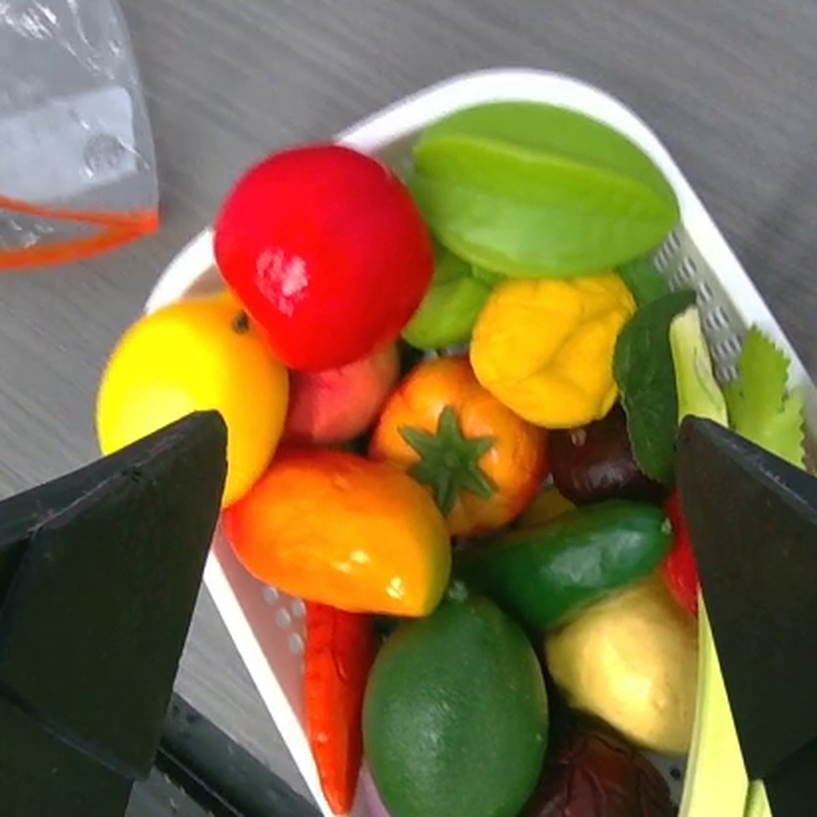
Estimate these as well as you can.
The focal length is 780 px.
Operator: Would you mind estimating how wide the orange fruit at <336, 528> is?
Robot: To fit around the orange fruit at <336, 528>, the fingers should spread 5.4cm.
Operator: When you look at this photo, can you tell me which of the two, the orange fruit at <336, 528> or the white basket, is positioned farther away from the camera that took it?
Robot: Looking at the orange fruit at <336, 528> and the white basket, the one further back is the white basket.
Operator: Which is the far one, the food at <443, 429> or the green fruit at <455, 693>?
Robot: Ranking the food at <443, 429> and the green fruit at <455, 693> by depth, the farther comes out as the food.
